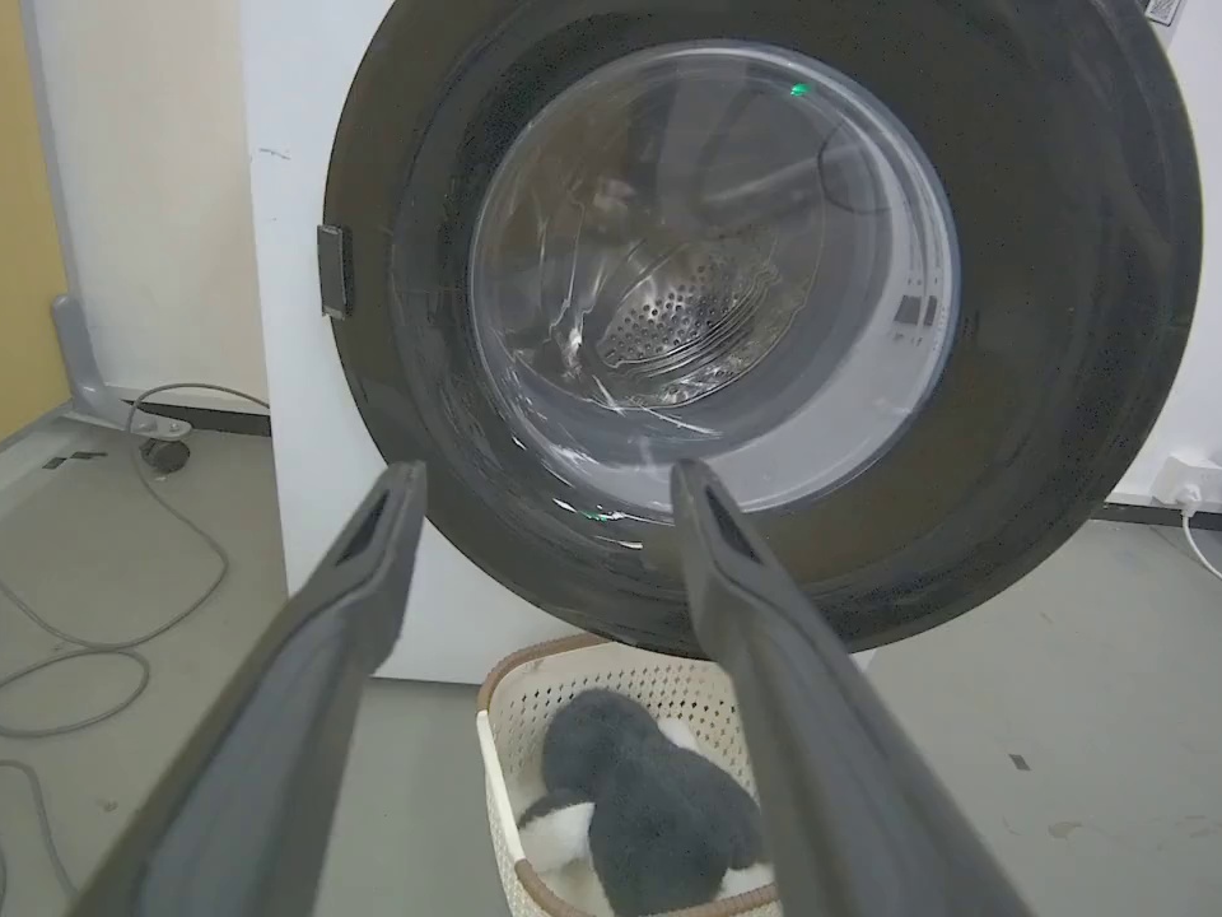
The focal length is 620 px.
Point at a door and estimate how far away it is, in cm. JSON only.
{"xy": [1074, 317], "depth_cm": 32.4}
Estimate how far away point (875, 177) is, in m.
0.426
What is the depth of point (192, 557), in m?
0.837
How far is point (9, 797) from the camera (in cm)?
53.8
